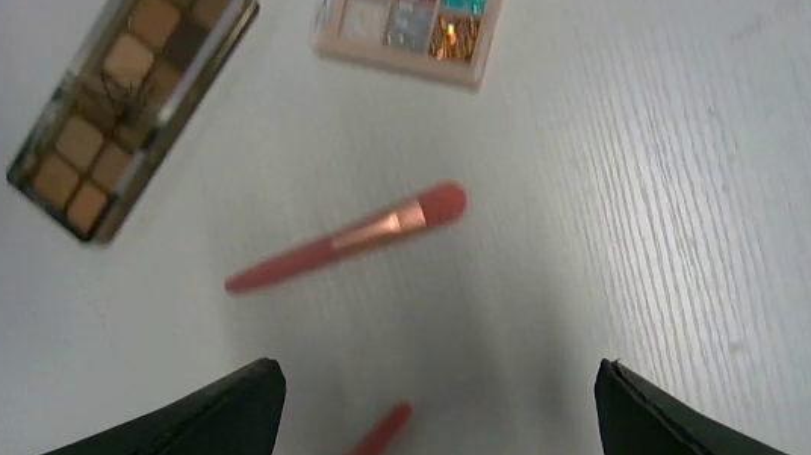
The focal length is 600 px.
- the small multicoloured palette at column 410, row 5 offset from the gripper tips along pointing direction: 15.8 cm.
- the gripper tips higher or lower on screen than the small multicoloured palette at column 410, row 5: Lower.
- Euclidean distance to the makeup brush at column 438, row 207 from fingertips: 10.5 cm.
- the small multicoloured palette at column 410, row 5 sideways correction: 1.6 cm to the left.
